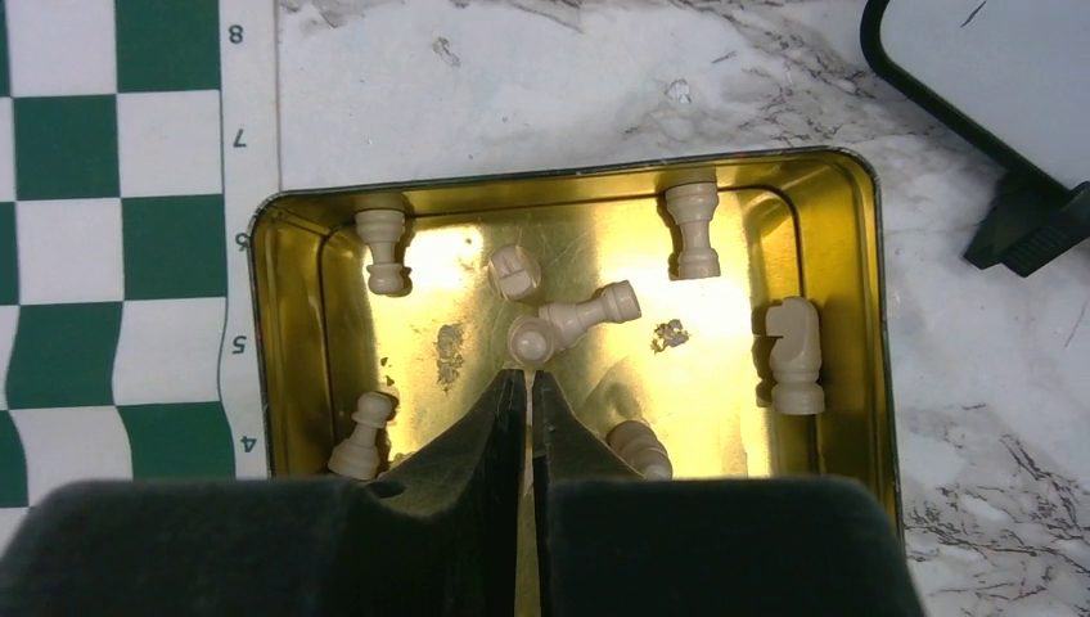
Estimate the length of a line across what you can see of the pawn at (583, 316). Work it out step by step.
True size ≈ 2.9 cm
Opposite edges: (553, 328), (636, 297)
Apparent size = √((636 − 553)² + (328 − 297)²) = 89 px
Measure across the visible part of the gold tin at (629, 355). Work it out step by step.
True size ≈ 16.7 cm
Opposite edges: (265, 383), (883, 337)
Apparent size = √((883 − 265)² + (383 − 337)²) = 620 px
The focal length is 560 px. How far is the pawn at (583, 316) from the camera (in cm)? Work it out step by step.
Depth = focal length × true size ÷ apparent size = 560 × 2.9 ÷ 89 = 18.2 cm
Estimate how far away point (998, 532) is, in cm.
20.3
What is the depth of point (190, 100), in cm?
19.8
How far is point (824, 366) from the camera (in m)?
0.183
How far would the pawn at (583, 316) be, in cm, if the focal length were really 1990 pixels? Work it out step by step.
Depth = focal length × true size ÷ apparent size = 1990 × 2.9 ÷ 89 = 64.8 cm
